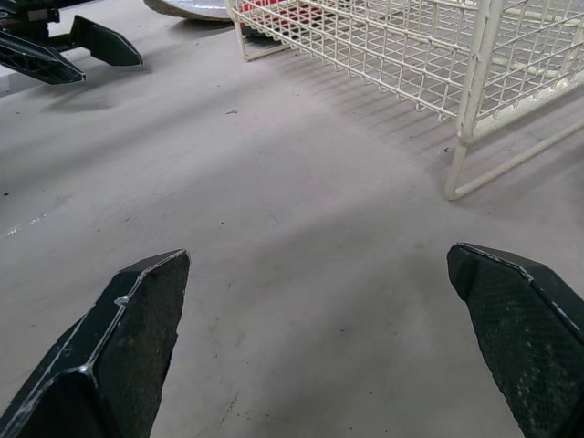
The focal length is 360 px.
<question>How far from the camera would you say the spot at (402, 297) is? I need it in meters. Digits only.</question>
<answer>0.131</answer>
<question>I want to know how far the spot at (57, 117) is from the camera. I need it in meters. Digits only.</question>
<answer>0.289</answer>
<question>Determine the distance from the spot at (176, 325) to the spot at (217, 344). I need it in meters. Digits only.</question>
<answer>0.044</answer>
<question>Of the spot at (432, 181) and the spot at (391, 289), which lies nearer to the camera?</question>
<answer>spot at (391, 289)</answer>
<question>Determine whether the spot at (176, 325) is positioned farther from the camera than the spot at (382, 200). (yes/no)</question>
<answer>No</answer>
